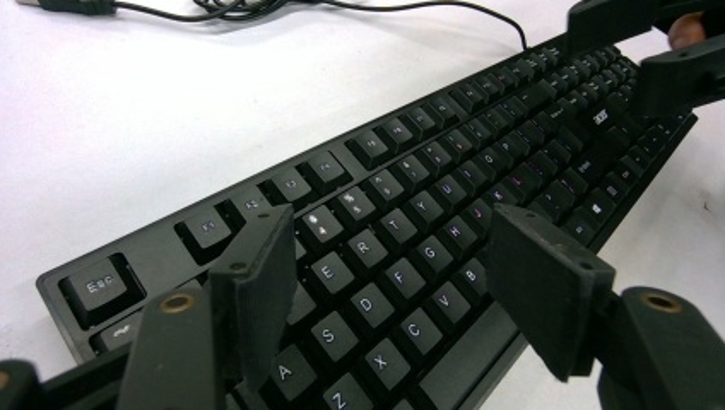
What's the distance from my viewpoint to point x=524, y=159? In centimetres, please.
The depth is 21.8 centimetres.
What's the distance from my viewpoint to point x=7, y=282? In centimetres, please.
The depth is 13.0 centimetres.
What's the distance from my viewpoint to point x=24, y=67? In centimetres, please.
The depth is 17.9 centimetres.
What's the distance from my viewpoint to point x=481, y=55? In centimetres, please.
The depth is 29.8 centimetres.
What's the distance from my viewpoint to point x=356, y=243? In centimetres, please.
The depth is 15.3 centimetres.
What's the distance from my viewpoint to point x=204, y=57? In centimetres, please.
The depth is 21.5 centimetres.
